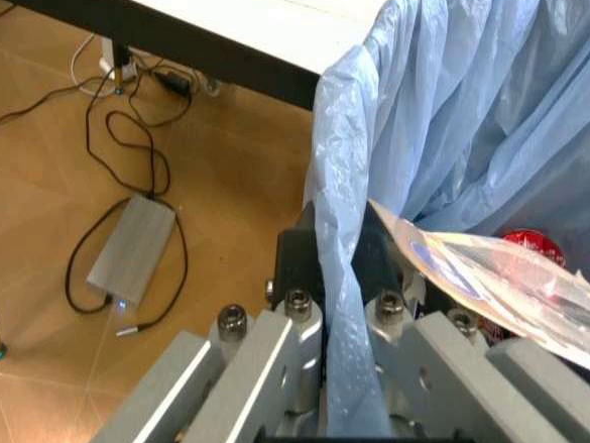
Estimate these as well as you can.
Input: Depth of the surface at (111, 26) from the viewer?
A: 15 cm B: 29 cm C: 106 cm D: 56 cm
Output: B
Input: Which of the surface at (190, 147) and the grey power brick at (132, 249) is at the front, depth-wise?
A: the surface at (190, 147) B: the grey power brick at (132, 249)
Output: B
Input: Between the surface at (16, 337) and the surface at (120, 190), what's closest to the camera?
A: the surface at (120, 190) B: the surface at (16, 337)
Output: B
